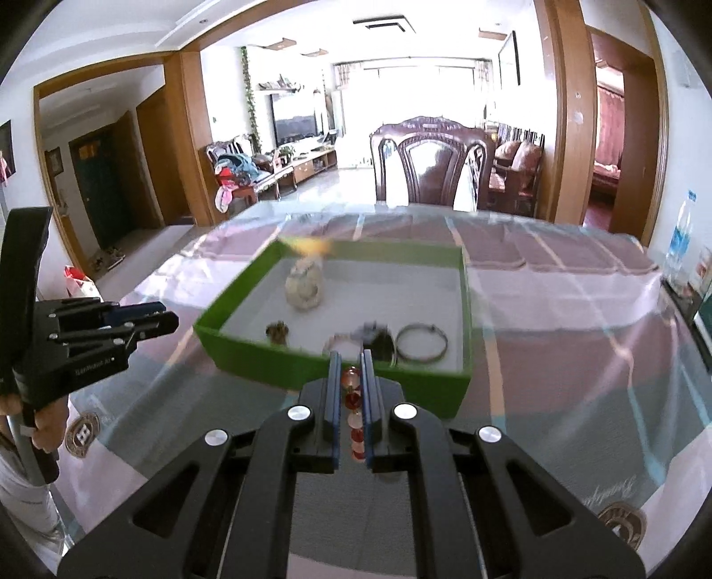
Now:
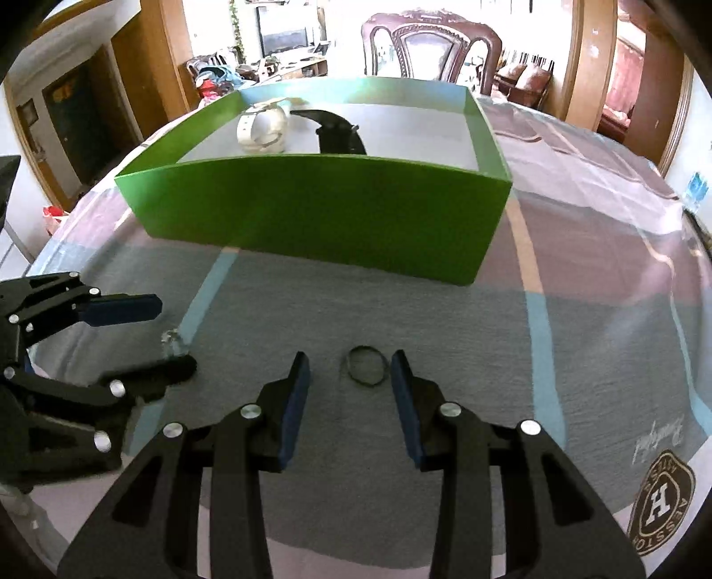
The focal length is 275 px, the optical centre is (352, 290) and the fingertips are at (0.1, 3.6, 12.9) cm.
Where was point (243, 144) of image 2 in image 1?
[289, 297]
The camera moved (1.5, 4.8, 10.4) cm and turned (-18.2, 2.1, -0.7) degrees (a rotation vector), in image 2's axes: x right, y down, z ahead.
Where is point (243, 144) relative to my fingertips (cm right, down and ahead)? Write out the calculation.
Match in image 1: (289, 297)
Lens distortion: too large to triangulate
Depth by eye ≈ 23.5 cm
Right of the camera ≈ -11.0 cm
Down from the camera ≈ -14.8 cm
From the fingertips = (right, down, depth) − fingertips = (-11.0, -14.8, 23.5) − (0.1, 3.6, 12.9) = (-11.1, -18.4, 10.6) cm
Between the fingers? no
